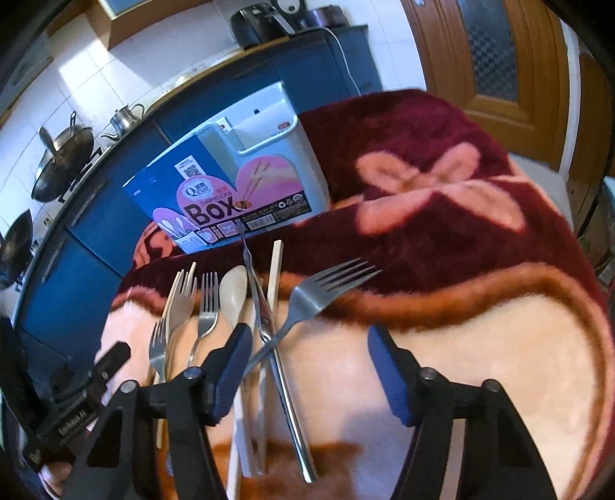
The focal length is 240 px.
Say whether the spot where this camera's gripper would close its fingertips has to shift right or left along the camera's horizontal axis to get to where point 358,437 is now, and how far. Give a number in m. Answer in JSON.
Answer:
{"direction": "right", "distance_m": 0.025}

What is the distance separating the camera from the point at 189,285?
20.8cm

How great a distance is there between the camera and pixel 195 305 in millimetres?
201

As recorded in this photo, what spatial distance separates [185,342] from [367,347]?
0.153 m

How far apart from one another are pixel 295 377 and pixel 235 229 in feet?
0.495

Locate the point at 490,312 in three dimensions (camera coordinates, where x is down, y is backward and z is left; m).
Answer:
(0.026, -0.105, -0.106)

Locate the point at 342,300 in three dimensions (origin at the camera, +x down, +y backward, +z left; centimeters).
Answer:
(2.2, -14.9, -2.2)

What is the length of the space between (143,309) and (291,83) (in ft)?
2.989

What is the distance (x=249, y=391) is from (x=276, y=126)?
0.225 m

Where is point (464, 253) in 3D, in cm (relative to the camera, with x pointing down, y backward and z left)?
(-0.9, -13.1, -10.3)

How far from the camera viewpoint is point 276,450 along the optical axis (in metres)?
0.106

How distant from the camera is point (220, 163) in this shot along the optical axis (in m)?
0.162

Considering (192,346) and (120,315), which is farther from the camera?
(120,315)

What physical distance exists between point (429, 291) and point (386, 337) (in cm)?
5.3

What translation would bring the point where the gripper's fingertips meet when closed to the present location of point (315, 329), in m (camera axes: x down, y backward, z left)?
(0.003, -0.016, -0.004)

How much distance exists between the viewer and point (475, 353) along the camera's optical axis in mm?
98

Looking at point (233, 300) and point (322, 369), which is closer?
point (322, 369)

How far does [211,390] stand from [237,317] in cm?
10.3

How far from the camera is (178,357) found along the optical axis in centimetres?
17.3

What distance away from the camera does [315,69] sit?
0.749m

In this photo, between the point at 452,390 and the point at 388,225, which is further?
the point at 388,225

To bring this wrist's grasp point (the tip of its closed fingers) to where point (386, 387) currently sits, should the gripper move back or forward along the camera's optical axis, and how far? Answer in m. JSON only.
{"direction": "back", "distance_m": 0.047}

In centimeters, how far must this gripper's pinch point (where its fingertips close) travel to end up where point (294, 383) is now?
3.5

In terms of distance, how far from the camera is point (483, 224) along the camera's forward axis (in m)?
0.135

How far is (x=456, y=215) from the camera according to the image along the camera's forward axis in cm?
14.8

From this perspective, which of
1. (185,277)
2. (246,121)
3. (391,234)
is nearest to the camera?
(391,234)

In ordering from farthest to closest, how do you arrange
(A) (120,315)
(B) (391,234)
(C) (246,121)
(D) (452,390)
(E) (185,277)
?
(A) (120,315) > (E) (185,277) > (C) (246,121) > (B) (391,234) > (D) (452,390)
